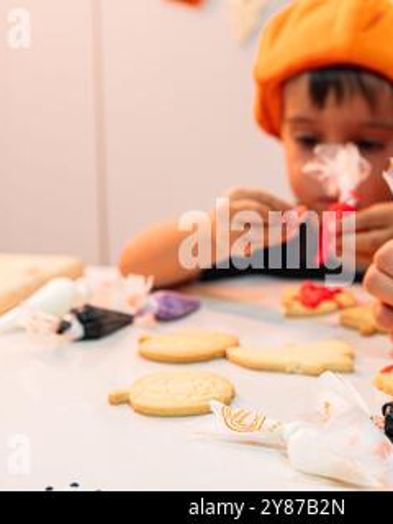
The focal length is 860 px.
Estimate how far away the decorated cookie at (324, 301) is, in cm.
99.6
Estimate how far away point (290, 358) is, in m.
0.761
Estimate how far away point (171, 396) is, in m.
0.657
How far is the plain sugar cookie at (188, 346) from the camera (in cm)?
79.5
